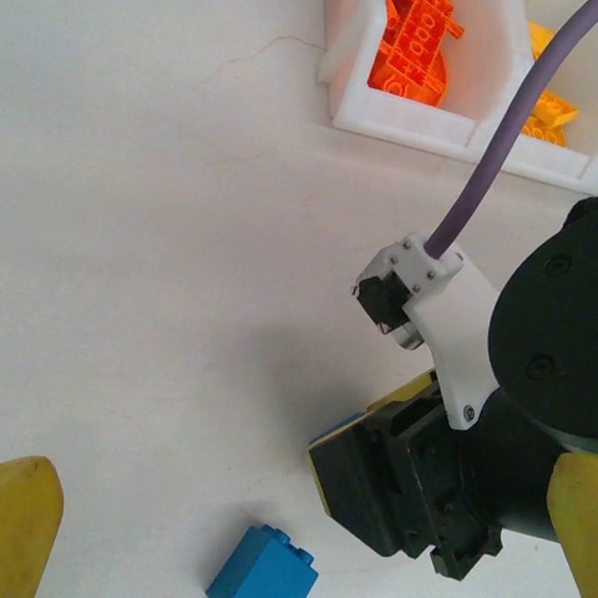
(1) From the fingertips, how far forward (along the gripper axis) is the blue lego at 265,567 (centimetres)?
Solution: about 8.0 cm
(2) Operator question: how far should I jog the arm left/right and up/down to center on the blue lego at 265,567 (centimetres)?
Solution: 1.6 cm left and 13.8 cm down
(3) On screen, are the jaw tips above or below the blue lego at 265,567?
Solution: above
